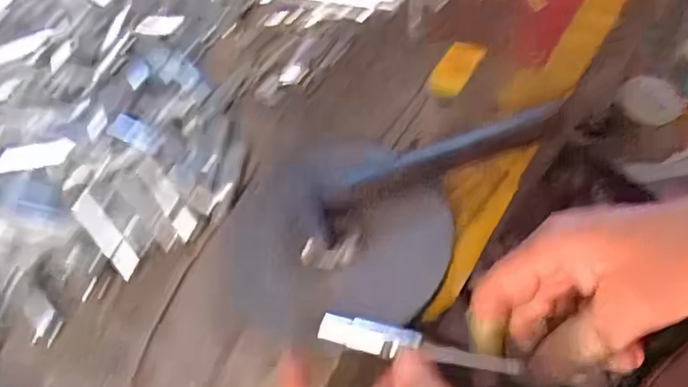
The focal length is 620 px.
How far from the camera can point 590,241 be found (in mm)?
277

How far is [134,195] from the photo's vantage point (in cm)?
36.9

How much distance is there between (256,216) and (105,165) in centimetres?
9.1

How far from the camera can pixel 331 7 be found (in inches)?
18.72

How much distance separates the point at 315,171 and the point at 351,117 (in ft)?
0.20

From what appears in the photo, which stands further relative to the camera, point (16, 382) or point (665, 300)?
point (16, 382)

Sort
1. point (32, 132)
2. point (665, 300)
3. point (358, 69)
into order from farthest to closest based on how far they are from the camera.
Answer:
1. point (358, 69)
2. point (32, 132)
3. point (665, 300)

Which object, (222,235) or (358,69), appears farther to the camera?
(358,69)

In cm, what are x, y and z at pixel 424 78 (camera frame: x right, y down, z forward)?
(5.6, -7.9, 42.5)

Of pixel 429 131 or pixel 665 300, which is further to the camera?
pixel 429 131

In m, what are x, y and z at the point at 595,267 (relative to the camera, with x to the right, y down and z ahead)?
(0.116, 0.034, 0.272)

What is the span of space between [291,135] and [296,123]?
0.040 feet

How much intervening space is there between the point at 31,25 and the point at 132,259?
0.19 m

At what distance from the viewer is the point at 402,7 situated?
0.47m

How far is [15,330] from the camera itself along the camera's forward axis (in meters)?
0.34

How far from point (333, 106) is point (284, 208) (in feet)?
0.32

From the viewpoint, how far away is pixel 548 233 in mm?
283

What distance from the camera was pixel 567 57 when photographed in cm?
42.1

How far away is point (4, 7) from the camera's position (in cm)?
44.8

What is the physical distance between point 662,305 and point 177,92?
32.7cm

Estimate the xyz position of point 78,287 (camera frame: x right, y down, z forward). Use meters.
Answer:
(-0.144, 0.052, 0.354)

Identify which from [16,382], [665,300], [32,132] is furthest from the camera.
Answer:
[32,132]

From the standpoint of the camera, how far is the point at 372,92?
432 millimetres
